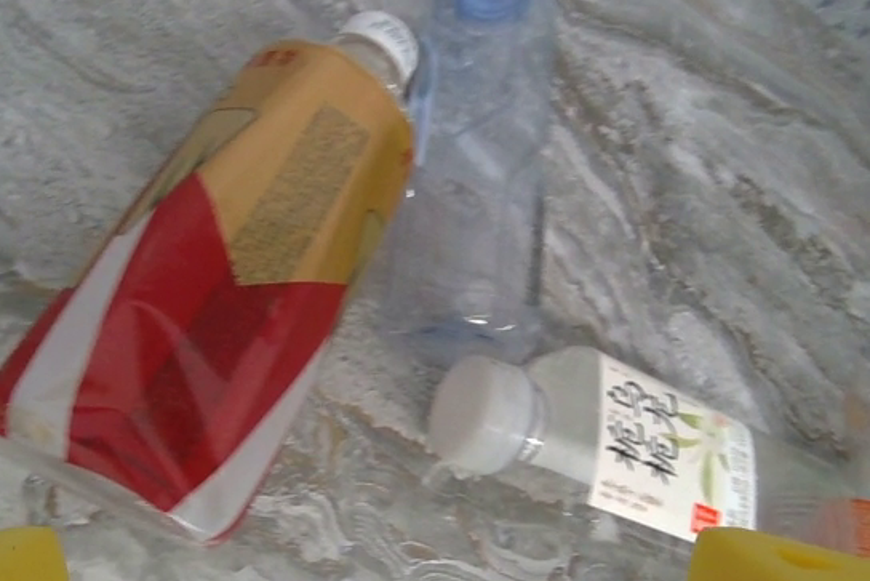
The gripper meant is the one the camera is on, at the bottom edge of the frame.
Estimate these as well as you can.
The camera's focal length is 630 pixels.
Say how far the tool tip is from the white label near (675, 463). In millimeters, please. Reply in plain English.

I'd put it at 176 millimetres.

